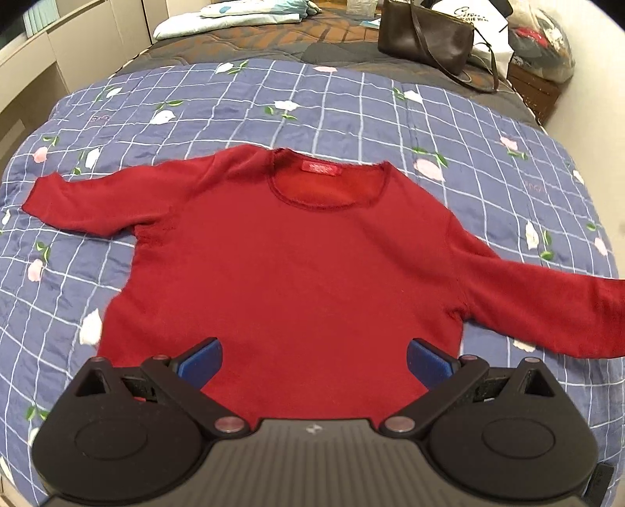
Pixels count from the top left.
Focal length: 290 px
[request] Camera-to-point (176,169) range?
1: 56 cm
2: 38 cm
[reply] 2
[request] Camera distance of point (305,43)?
1: 134 cm
2: 36 cm
3: 256 cm
4: 70 cm
[reply] 4
[request] closer one? point (391,412) / point (177,125)
1: point (391,412)
2: point (177,125)
[reply] 1
[request] distance from camera to point (285,400)?
1: 42 cm
2: 15 cm
3: 25 cm
4: 71 cm
[reply] 3
[request] How far does point (462,161) sit from point (391,412)?
1: 40 cm
2: 24 cm
3: 66 cm
4: 15 cm
[reply] 1
[request] Compute the depth of point (462,161) in camera coordinates.
1: 21 cm
2: 42 cm
3: 11 cm
4: 82 cm
[reply] 2
[request] What's the range from the camera to point (158,91)?
1: 48 cm
2: 33 cm
[reply] 1
